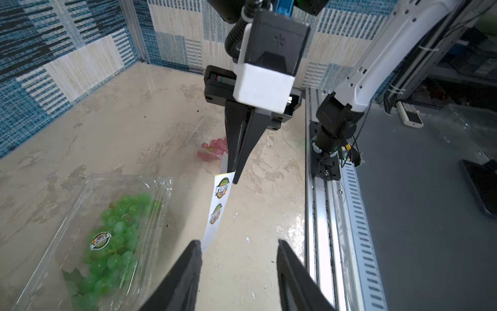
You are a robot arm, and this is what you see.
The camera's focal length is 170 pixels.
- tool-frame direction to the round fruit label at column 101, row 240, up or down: down
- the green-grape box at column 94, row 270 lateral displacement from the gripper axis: left: 0.210 m
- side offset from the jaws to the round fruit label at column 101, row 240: left: 0.213 m
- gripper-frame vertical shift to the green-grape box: down: 0.169 m
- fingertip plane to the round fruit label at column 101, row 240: 0.117 m
